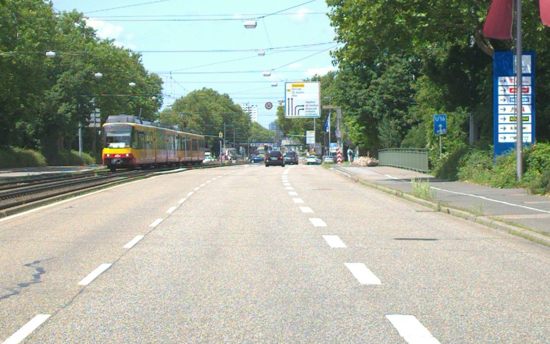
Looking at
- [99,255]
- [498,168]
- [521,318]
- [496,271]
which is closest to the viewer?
[521,318]

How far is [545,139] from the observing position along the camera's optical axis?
54936 mm

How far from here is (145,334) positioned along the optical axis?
11.9 m

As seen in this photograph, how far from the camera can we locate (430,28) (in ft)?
183

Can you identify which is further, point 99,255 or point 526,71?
point 526,71

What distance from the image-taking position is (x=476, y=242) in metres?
23.3

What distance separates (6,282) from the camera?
53.2 ft

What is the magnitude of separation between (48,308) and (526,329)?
4379 millimetres

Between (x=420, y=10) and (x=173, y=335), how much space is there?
4492 centimetres

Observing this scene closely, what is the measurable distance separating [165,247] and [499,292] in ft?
24.9

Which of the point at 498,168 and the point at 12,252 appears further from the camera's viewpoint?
the point at 498,168

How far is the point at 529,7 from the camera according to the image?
4769 cm

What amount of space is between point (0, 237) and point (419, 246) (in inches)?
268

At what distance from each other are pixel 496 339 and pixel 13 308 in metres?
4.61

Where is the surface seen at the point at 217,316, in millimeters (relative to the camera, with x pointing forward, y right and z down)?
(13070, -505, 1259)

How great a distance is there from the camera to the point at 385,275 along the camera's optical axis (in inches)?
676

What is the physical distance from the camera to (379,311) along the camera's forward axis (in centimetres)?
1363

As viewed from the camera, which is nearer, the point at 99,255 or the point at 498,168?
the point at 99,255

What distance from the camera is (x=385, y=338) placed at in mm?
11790

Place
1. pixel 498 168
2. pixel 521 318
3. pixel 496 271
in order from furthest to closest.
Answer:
pixel 498 168, pixel 496 271, pixel 521 318

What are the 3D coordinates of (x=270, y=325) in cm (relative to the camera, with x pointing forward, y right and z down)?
(1261, -4, 129)

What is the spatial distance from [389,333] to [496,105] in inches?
1859

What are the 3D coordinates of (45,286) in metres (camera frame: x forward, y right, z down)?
(15.71, -2.42, 1.20)
